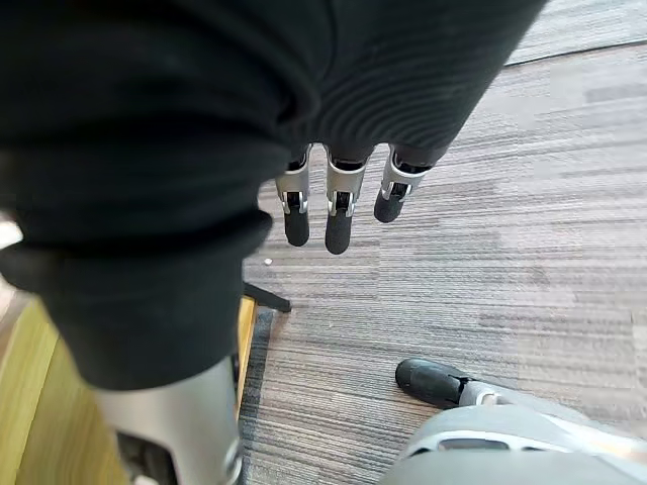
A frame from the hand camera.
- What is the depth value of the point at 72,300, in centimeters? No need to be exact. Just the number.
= 4
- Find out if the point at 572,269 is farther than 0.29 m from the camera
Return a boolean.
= true
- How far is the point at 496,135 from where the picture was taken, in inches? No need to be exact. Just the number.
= 23
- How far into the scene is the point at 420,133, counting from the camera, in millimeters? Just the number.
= 76
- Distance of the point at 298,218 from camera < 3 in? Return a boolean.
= false
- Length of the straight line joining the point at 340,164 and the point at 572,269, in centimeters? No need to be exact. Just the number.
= 54
